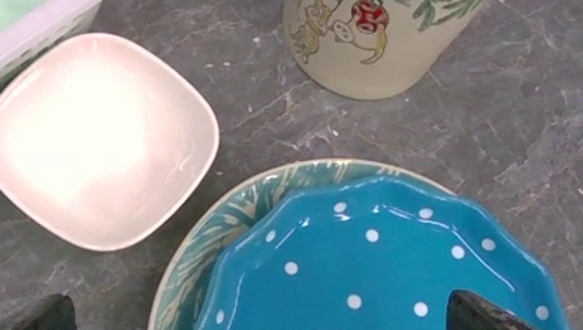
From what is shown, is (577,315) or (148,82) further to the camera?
(577,315)

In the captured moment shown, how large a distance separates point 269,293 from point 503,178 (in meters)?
0.18

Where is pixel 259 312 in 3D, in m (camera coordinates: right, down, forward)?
(-0.017, 0.075, 0.320)

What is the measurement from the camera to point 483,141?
1.371ft

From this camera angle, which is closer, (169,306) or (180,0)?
(169,306)

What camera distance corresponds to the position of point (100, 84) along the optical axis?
1.116 feet

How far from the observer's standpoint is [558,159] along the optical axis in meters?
0.42

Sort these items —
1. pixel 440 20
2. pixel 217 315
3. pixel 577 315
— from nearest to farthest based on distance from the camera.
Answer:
pixel 217 315 → pixel 440 20 → pixel 577 315

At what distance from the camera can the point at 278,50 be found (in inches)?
16.12

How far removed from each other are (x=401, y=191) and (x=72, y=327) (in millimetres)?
237

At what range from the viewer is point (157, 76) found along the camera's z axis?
33.7 centimetres

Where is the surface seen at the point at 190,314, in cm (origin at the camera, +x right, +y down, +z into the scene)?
(-5.1, 7.5, 31.5)

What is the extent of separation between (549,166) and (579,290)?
8.1cm

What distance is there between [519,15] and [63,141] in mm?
316

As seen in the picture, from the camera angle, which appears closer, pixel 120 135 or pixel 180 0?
pixel 120 135

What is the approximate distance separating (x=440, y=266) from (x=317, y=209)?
73mm

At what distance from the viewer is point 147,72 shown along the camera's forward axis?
33.8cm

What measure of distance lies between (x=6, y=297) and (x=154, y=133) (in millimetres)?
114

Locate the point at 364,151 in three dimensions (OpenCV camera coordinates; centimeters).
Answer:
(4.3, -0.7, 39.6)

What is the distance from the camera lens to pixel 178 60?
0.39 m

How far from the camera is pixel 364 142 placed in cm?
39.9

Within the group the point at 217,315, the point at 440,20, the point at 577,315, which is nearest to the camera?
the point at 217,315

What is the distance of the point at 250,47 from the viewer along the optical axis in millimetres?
406
